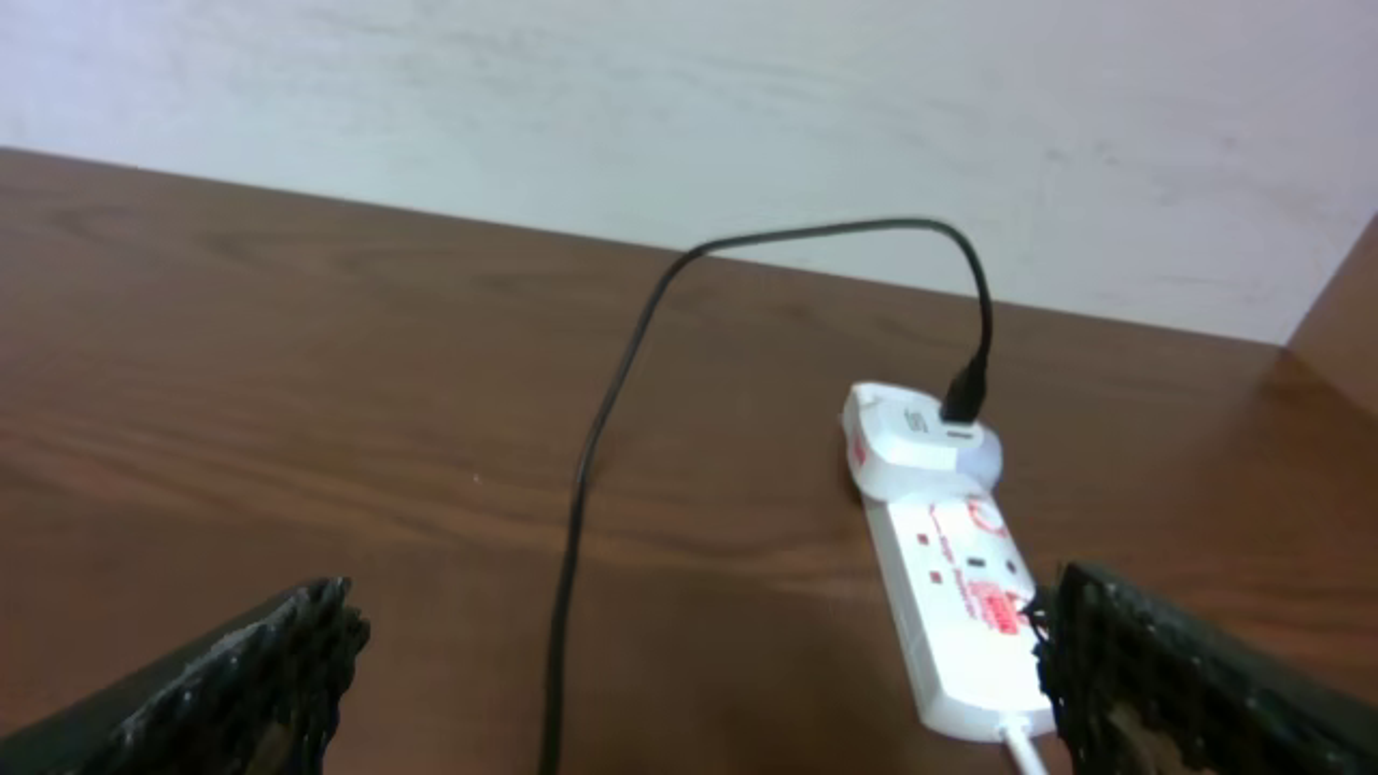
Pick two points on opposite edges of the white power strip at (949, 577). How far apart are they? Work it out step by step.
Physical span ≈ 6.6 cm
Edges: (888, 593), (1022, 559)
Apparent span = √((1022 - 888)² + (593 - 559)²) = 138 px
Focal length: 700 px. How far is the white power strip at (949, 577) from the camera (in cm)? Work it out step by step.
Depth = focal length · physical span / apparent span = 700 · 6.6 / 138 = 33.5 cm
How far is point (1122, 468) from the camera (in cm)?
43.9
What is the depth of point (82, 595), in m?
0.272
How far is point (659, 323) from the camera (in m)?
0.509
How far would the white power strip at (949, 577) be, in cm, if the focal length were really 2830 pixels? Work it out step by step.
Depth = focal length · physical span / apparent span = 2830 · 6.6 / 138 = 135.3 cm
